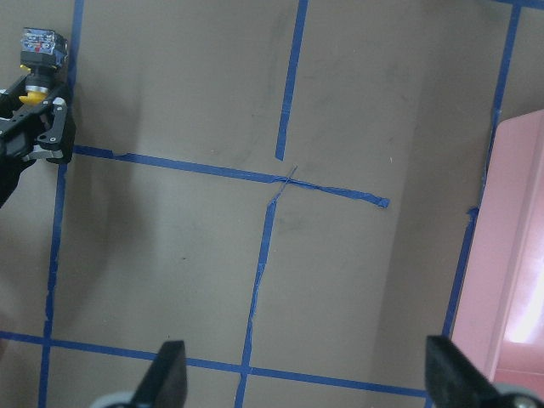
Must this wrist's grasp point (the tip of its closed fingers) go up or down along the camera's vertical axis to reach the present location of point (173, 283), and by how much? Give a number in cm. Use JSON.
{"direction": "down", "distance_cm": 3.5}

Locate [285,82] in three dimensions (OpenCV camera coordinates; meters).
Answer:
(0.014, -0.138, 0.442)

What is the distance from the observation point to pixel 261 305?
1.556 feet

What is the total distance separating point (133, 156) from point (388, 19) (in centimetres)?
32.5

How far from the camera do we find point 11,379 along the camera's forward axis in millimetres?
482

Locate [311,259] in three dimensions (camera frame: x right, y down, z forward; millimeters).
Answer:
(46, 64, 468)

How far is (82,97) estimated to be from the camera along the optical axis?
0.441 metres

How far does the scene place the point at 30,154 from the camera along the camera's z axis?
1.191ft

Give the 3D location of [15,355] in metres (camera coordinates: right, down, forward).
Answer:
(-0.314, 0.183, 0.478)

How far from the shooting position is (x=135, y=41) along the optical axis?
17.10 inches

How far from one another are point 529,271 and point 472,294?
0.088m

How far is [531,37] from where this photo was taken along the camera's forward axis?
0.439 m

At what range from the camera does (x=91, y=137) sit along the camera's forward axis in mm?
447

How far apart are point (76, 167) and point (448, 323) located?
477 mm

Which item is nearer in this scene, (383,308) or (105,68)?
(105,68)

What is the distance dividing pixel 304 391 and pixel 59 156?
1.262 feet

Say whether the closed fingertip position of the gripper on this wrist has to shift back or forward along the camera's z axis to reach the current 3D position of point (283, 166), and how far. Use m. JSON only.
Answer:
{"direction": "forward", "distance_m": 0.293}

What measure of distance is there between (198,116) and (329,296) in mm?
260

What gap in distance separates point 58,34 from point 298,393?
19.43 inches

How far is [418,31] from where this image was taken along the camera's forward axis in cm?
43.7

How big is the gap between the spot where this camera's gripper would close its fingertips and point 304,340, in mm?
338

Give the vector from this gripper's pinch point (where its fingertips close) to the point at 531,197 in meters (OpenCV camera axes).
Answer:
(0.227, -0.065, 0.204)

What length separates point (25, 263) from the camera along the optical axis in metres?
0.464

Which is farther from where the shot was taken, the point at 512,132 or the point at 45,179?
the point at 45,179

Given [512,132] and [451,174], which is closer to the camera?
[512,132]
